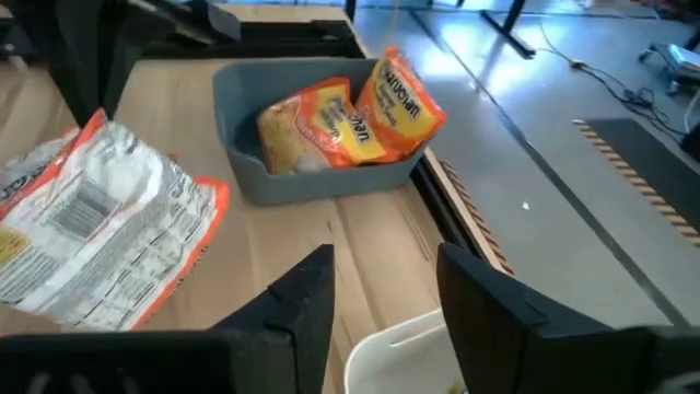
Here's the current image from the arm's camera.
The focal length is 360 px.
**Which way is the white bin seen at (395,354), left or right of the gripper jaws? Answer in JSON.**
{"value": "right"}

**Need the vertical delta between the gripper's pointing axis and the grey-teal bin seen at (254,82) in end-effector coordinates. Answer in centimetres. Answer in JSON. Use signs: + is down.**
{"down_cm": -3.7}

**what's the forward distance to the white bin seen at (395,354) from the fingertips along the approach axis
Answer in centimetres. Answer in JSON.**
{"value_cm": 7.2}

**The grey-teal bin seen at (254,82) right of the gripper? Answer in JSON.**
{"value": false}

